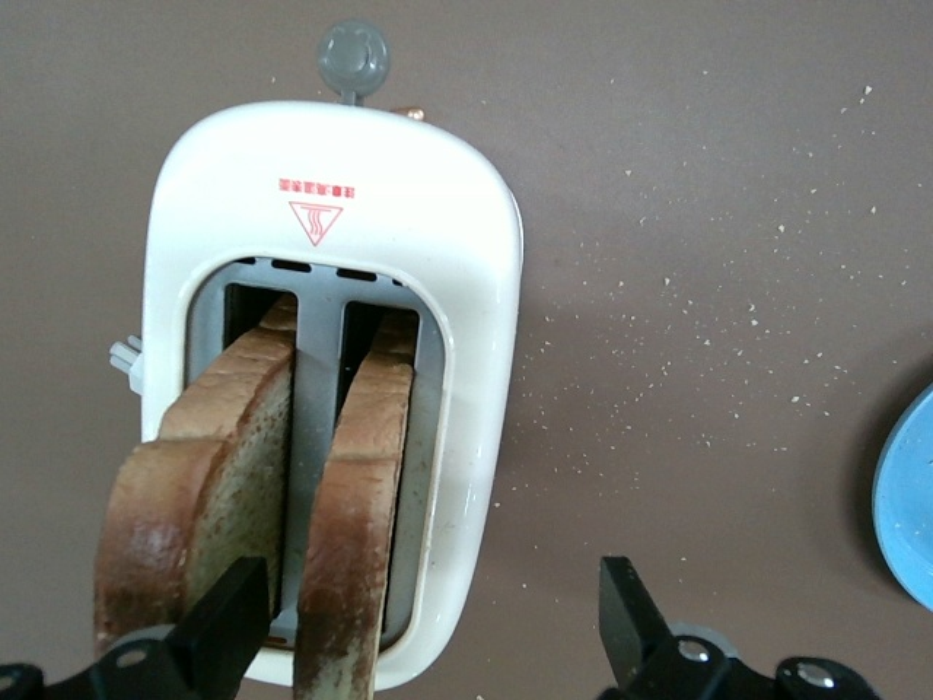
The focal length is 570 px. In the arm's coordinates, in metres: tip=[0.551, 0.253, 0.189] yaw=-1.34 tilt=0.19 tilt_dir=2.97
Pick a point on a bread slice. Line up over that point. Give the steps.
Bread slice: pixel (344, 579)
Spot straight below the gripper: (449, 508)
Gap right in the image ≈ -0.015 m
Gap up in the image ≈ 0.023 m, ignoring height (the point only appears below the landing spot because of the viewpoint)
Image right, in the arm's axes = (cos(yaw), sin(yaw)) = (cos(-1.34), sin(-1.34)) = (0.229, -0.973)
Image up, in the arm's axes = (-sin(yaw), cos(yaw)) = (0.973, 0.229)
Move = gap right * image right + gap up * image up = -0.015 * (0.229, -0.973) + 0.023 * (0.973, 0.229) = (0.019, 0.020) m
Goal = tip + move = (0.551, 0.253) + (0.019, 0.020) = (0.570, 0.273) m
Length of the move = sqrt(0.019^2 + 0.020^2) = 0.028 m
Lined up already (within 0.02 m)? 0.028 >= 0.02, so no
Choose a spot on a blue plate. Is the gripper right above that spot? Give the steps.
Blue plate: pixel (901, 506)
Spot straight below the gripper: (449, 508)
Gap right in the image ≈ 0.263 m
Gap up in the image ≈ -0.084 m
Image right, in the arm's axes = (cos(yaw), sin(yaw)) = (cos(-1.34), sin(-1.34)) = (0.229, -0.973)
Image up, in the arm's axes = (-sin(yaw), cos(yaw)) = (0.973, 0.229)
Move = gap right * image right + gap up * image up = 0.263 * (0.229, -0.973) + (-0.084) * (0.973, 0.229) = (-0.022, -0.275) m
Goal = tip + move = (0.551, 0.253) + (-0.022, -0.275) = (0.529, -0.022) m
Length of the move = sqrt((-0.022)^2 + (-0.275)^2) = 0.276 m
Lined up (within 0.02 m)? 0.276 >= 0.02, so no
